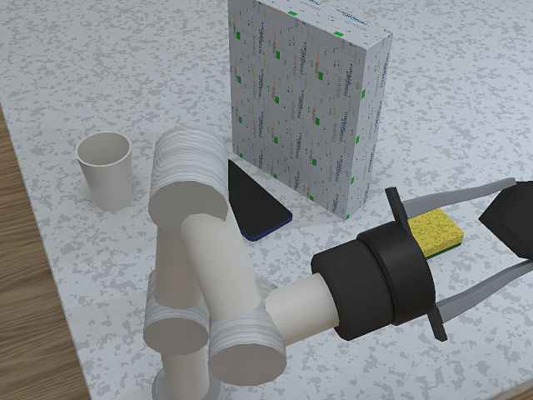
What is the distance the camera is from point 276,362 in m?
0.526

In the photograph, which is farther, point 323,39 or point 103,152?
point 103,152

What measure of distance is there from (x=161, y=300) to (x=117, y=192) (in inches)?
14.65

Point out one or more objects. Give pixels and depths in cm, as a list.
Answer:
- box (308, 96): 88.5 cm

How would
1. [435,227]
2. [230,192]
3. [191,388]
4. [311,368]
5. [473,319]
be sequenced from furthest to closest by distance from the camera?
1. [230,192]
2. [435,227]
3. [473,319]
4. [311,368]
5. [191,388]

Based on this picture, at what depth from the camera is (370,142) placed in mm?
906

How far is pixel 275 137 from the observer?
97.9cm

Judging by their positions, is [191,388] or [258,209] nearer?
[191,388]

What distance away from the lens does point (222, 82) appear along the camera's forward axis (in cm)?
121.0

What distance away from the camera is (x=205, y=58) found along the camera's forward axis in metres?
1.263

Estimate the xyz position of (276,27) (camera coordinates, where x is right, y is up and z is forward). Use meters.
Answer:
(0.012, 0.214, 0.859)

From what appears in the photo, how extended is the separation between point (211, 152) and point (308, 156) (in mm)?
436

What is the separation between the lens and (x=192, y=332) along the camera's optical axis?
62.1cm

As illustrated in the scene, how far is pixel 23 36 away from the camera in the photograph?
1.314 metres

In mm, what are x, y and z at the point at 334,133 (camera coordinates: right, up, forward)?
(87, 85, 888)

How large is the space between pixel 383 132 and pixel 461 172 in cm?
14.2

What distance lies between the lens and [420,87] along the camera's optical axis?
3.945ft

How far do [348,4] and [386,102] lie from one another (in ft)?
1.108
